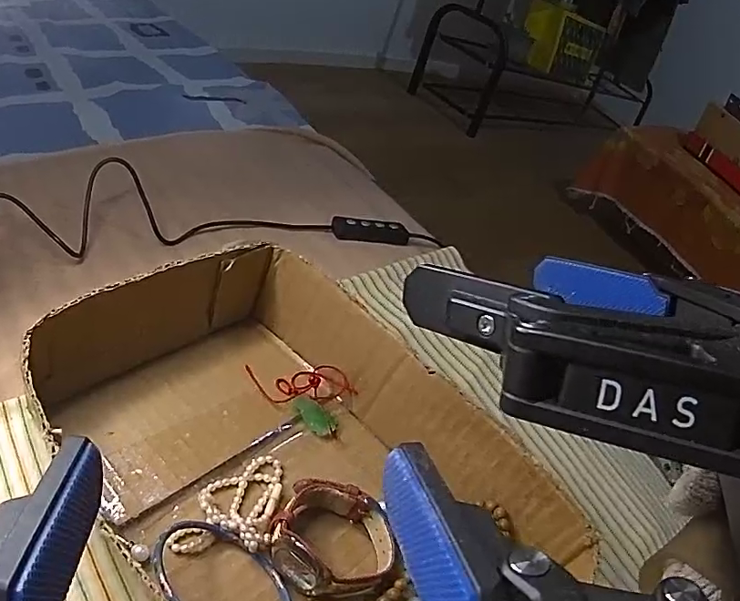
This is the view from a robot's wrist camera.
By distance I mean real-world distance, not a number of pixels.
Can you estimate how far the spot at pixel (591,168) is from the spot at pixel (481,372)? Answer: The distance is about 1390 mm.
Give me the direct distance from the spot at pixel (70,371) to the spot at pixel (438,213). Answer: Roughly 1127 mm.
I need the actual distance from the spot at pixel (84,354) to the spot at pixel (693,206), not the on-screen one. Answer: Roughly 1570 mm in a straight line.
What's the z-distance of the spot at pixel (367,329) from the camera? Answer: 310 mm or so.
